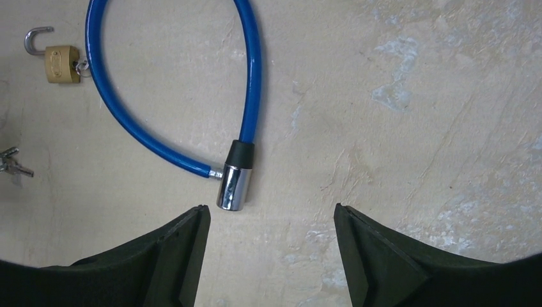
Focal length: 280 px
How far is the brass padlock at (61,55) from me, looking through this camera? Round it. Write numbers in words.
Twenty-eight centimetres.

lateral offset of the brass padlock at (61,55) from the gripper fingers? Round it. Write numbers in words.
Twenty-two centimetres left.

